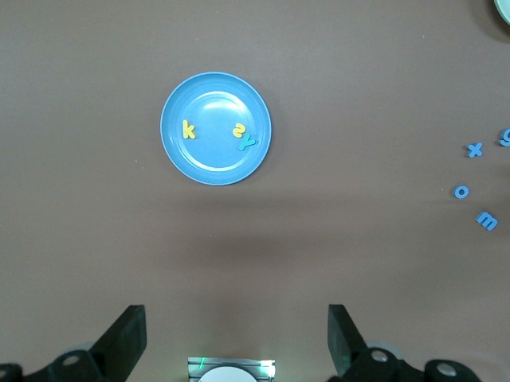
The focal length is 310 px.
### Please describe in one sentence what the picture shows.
The picture shows a greyish-brown surface with a round blue plate holding a few small yellow and teal letter-shaped pieces, several blue letter-shaped pieces to the right, a partly visible pale teal item in the upper right corner, and dark gripper parts along the bottom edge.

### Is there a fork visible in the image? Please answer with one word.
No

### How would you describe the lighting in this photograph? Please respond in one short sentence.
The lighting is soft and fairly even, with some faint shadows and glossy reflections.

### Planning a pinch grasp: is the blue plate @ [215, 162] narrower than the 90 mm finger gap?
no

